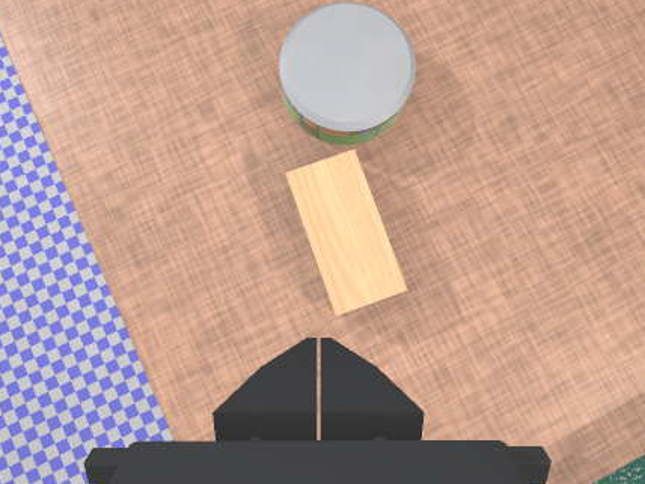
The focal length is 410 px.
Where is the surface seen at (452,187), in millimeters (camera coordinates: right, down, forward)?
(88, -38, 273)

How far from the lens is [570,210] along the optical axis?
27.2 centimetres

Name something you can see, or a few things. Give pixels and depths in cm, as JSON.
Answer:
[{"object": "can", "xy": [347, 73], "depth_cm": 24.2}, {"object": "block", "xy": [345, 232], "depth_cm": 24.1}]

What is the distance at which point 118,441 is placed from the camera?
954 mm

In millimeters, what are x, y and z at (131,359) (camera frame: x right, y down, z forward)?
(-448, 271, 967)

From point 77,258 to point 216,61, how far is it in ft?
2.918

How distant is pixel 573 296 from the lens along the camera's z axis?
268mm

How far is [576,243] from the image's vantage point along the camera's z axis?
0.888 feet

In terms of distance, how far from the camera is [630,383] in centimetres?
26.5

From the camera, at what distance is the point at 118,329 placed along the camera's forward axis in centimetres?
97.2

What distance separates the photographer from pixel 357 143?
10.82 inches

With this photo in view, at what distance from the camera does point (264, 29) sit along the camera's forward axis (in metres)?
0.280
